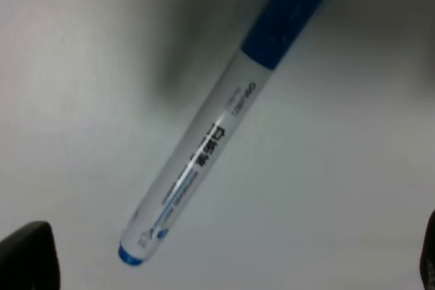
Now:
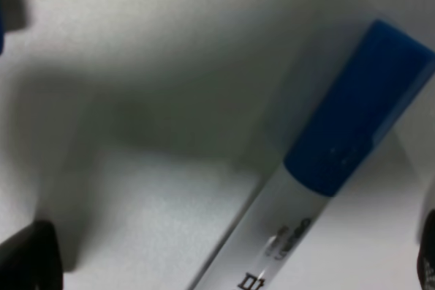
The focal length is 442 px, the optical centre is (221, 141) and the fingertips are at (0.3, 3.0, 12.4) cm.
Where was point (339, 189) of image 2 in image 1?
[278, 64]
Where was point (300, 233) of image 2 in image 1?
[249, 94]
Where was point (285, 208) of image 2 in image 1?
[240, 75]
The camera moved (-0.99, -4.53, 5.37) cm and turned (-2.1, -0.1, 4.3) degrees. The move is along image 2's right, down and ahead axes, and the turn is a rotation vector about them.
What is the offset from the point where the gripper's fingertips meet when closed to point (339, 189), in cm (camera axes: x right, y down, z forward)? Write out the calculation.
Match in image 1: (278, 64)
Lens distortion: small
With the camera's turn undone = (278, 64) rotated by (2.1, 0.1, -4.3) degrees = (273, 43)
Parallax in y = 43 - 189 = -146 px
Pixels from centre = 43 - 141 = -98 px
Depth = (focal length × move down - pixels from centre × move ahead) / parallax = (442 × (-4.53) - (-98) × 5.37) / (-146) = (-2002.26 - (-526.26)) / (-146) = -1476 / (-146) = 10.1 cm
Right of the camera = (x - centre x) × depth / focal length = (339 - 221) × 10.1 / 442 = 2.7 cm
Down from the camera = (y - centre y) × depth / focal length = (189 - 141) × 10.1 / 442 = 1.1 cm
From the fingertips = (right, down, depth) - fingertips = (2.7, 1.1, 10.1) - (0.3, 3.0, 12.4) = (2.4, -1.9, -2.3) cm
Between the fingers? no
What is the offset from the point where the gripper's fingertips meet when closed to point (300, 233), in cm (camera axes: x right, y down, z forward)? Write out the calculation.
Match in image 1: (249, 94)
Lens distortion: small
With the camera's turn undone = (249, 94) rotated by (2.1, 0.1, -4.3) degrees = (246, 76)
Parallax in y = 76 - 233 = -157 px
Pixels from centre = 76 - 141 = -65 px
Depth = (focal length × move down - pixels from centre × move ahead) / parallax = (442 × (-4.53) - (-65) × 5.37) / (-157) = (-2002.26 - (-349.05)) / (-157) = -1653.21 / (-157) = 10.5 cm
Right of the camera = (x - centre x) × depth / focal length = (300 - 221) × 10.5 / 442 = 1.9 cm
Down from the camera = (y - centre y) × depth / focal length = (233 - 141) × 10.5 / 442 = 2.2 cm
From the fingertips = (right, down, depth) - fingertips = (1.9, 2.2, 10.5) - (0.3, 3.0, 12.4) = (1.6, -0.8, -1.9) cm
Between the fingers? maybe
